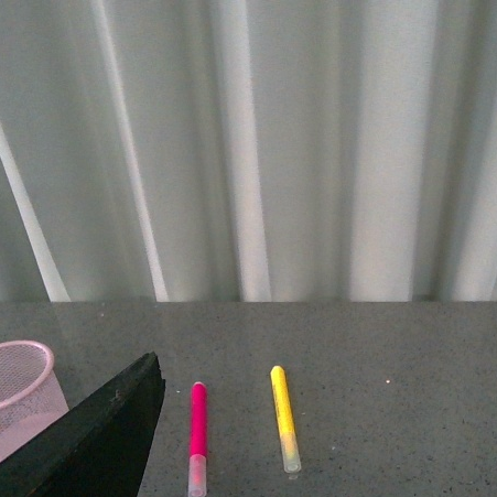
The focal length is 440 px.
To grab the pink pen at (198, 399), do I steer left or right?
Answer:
left
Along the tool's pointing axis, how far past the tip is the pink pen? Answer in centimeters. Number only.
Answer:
26.0
